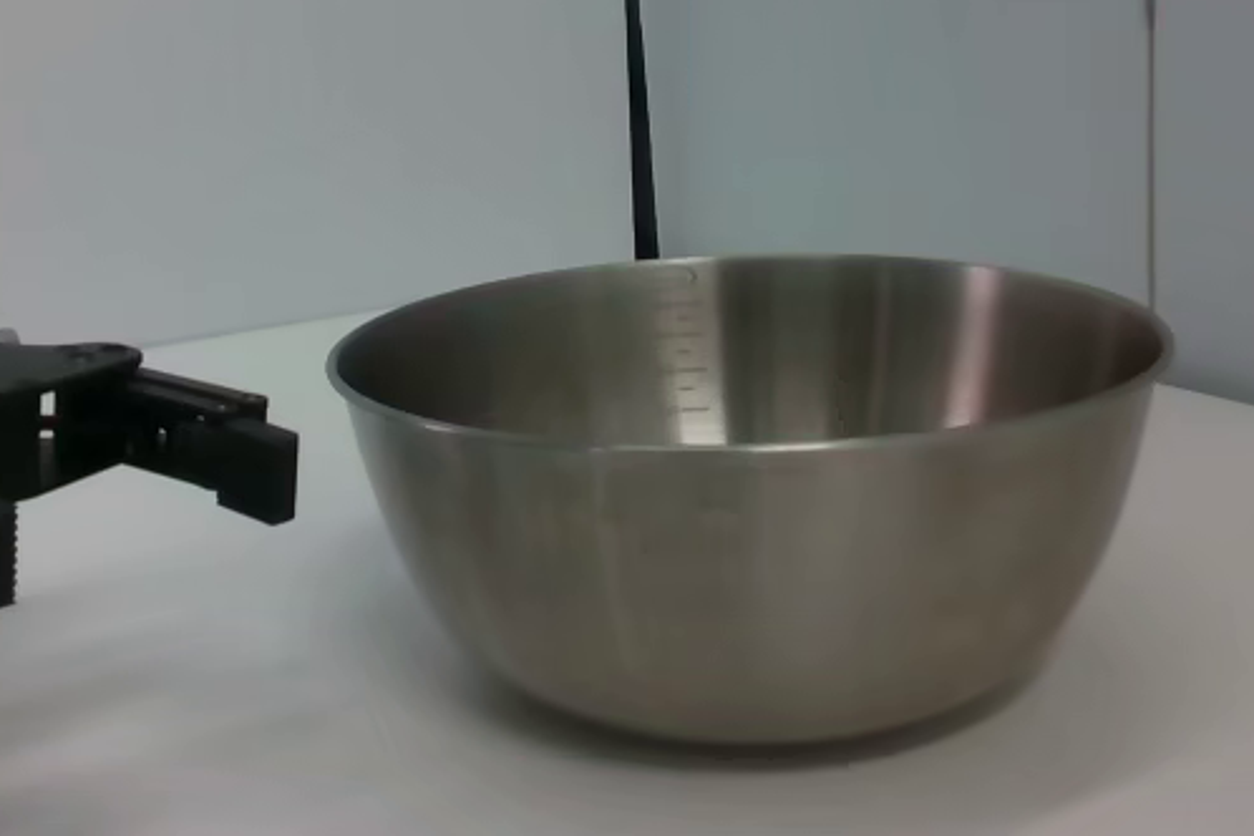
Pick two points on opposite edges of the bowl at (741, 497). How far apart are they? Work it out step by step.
Actual size ~ 17.8 cm
Edge pixels: (378, 501), (1121, 501)
Size in pixels = 1121 - 378 = 743 px
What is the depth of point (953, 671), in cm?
35.2
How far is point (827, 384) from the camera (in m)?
0.50
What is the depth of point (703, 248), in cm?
101.2
